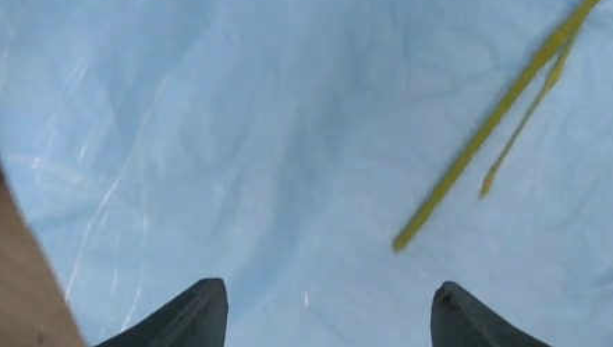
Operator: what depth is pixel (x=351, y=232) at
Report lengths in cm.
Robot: About 32.4 centimetres from the camera.
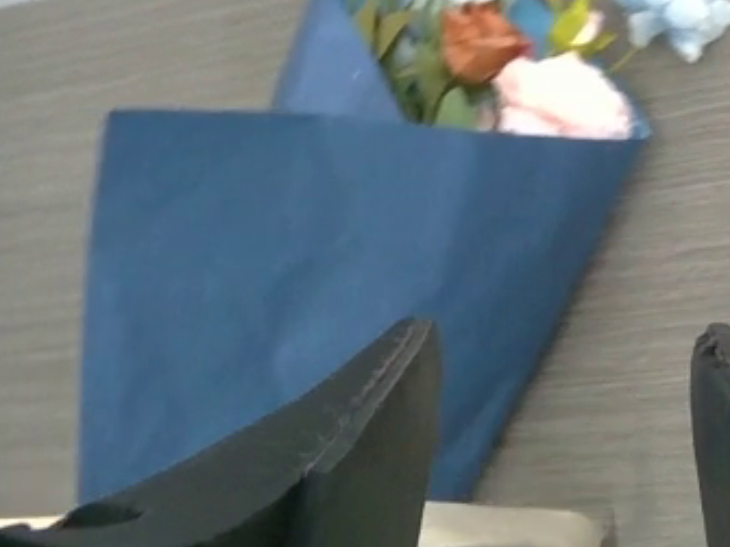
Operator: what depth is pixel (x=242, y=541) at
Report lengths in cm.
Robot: About 7.0 centimetres from the camera.
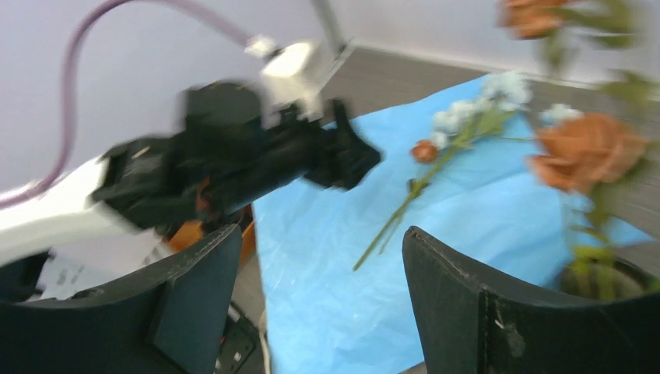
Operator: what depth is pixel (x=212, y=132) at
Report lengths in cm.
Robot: About 25.3 centimetres from the camera.
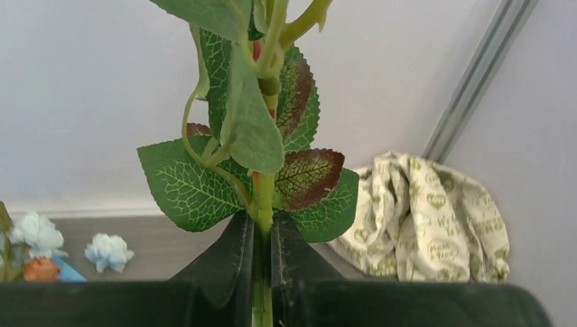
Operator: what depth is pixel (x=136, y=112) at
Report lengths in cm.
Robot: About 56.2 centimetres from the camera.
